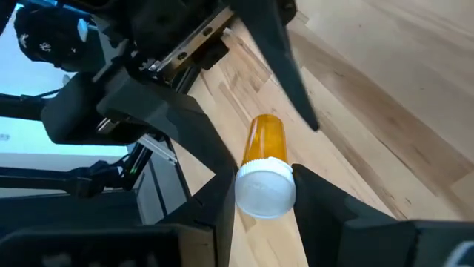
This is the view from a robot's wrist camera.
What's the actual width across the orange bottle at (264, 139)? Tell me briefly. Answer: Something like 20 millimetres.
Estimate how far from the lens the orange bottle at (264, 139) is. Tell me briefly. Answer: Roughly 117 millimetres from the viewpoint.
